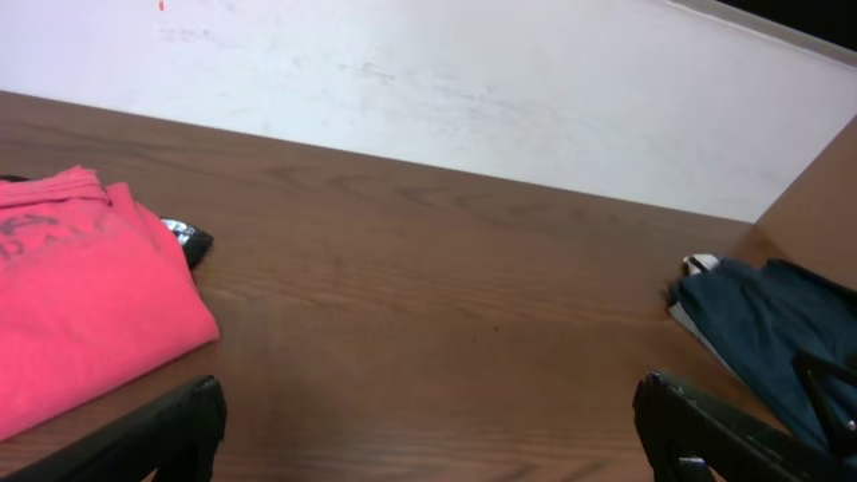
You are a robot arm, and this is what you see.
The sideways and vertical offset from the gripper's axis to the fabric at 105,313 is 26.7 centimeters to the left and 13.6 centimeters down.
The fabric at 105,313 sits 37.2 centimeters from the gripper's fingertips.
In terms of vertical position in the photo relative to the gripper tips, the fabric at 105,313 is further up.
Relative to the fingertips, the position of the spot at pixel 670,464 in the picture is lower.
